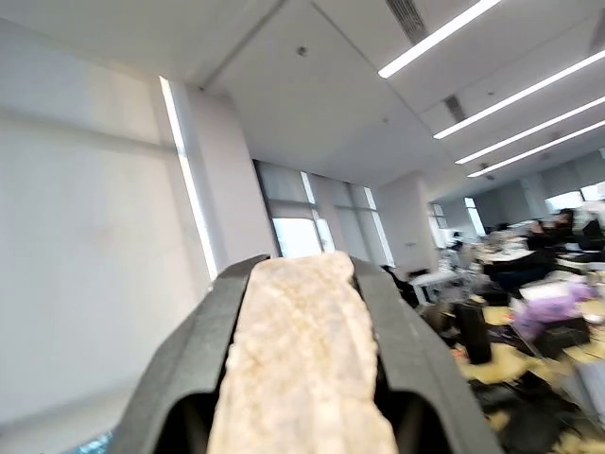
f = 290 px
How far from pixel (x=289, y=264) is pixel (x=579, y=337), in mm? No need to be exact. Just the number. 1184
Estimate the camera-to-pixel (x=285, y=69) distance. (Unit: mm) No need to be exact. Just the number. 2151
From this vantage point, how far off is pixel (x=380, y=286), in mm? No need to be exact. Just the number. 78
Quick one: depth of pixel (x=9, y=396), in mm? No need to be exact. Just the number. 1081
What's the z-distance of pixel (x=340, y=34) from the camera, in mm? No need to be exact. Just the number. 1968
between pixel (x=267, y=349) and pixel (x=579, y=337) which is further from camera pixel (x=579, y=337)
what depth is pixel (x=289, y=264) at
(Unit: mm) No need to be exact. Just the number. 84
